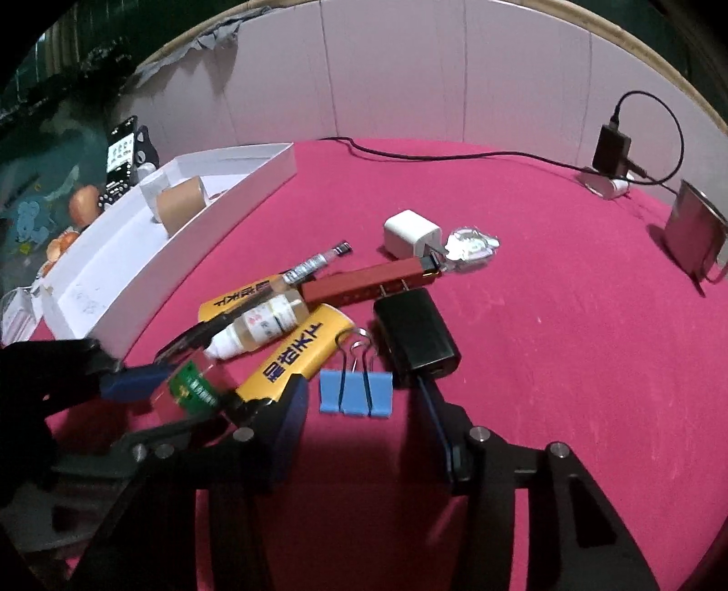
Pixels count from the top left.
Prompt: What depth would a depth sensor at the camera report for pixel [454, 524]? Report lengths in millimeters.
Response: around 82 mm

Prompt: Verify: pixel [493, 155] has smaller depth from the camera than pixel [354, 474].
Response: no

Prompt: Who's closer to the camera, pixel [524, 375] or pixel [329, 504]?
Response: pixel [329, 504]

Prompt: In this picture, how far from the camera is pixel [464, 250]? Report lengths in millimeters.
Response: around 165 mm

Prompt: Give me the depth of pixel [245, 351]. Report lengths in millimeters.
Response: around 137 mm

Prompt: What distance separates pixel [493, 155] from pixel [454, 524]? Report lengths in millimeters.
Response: around 382 mm

